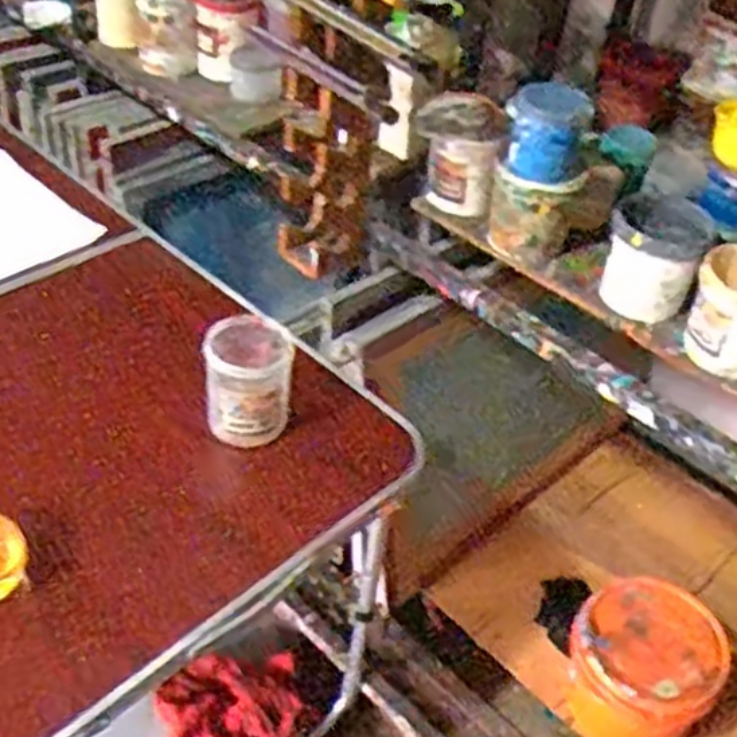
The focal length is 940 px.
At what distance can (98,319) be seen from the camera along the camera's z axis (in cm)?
128.9

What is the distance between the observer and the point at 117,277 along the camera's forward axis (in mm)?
1280

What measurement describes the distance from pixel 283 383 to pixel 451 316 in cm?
39.0

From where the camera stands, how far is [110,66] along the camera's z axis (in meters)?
1.485

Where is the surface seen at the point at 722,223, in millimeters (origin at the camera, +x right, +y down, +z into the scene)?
(460, -188, 1203)

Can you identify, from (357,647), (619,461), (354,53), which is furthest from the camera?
(619,461)

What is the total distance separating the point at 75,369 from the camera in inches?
51.45

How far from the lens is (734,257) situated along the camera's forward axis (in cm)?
111.7

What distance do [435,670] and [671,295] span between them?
2.403ft

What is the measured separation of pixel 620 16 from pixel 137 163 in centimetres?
86.0

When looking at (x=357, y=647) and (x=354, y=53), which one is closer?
(x=354, y=53)

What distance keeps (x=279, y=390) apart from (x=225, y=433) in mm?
81

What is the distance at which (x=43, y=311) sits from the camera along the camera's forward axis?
1263mm

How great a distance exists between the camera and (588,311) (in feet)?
4.154

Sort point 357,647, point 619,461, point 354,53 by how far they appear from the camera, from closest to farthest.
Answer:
point 354,53, point 357,647, point 619,461

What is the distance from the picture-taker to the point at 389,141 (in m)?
1.366

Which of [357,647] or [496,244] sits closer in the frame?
[496,244]

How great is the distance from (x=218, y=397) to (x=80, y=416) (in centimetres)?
38.1

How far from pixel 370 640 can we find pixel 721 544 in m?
0.658

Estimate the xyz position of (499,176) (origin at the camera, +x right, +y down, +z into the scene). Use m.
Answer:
(0.170, -0.249, 1.203)

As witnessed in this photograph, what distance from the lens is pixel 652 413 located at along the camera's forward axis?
3.662ft

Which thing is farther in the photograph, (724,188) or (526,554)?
(526,554)

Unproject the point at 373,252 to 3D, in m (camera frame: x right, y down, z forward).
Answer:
(0.007, -0.166, 1.331)
